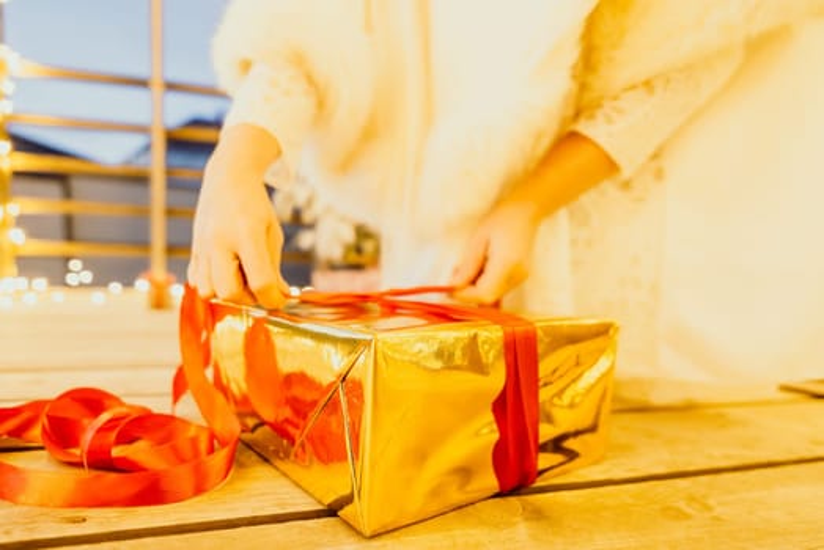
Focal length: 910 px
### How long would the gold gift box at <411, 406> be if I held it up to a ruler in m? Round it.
0.27

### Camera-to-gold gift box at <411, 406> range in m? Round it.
0.62

